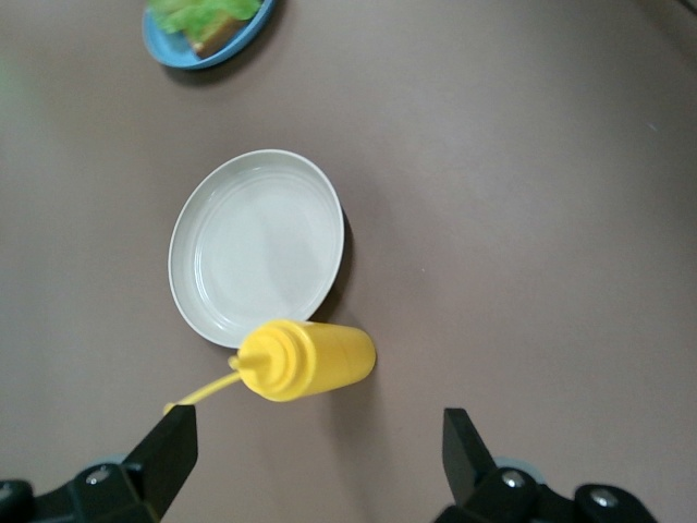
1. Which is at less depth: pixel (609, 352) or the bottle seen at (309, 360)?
bottle seen at (309, 360)
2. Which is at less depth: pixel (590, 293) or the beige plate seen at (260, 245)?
pixel (590, 293)
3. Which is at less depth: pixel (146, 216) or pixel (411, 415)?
pixel (411, 415)
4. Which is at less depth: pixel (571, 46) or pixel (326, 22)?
pixel (571, 46)
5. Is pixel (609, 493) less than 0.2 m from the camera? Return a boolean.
true
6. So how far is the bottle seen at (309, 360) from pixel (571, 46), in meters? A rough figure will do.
0.35
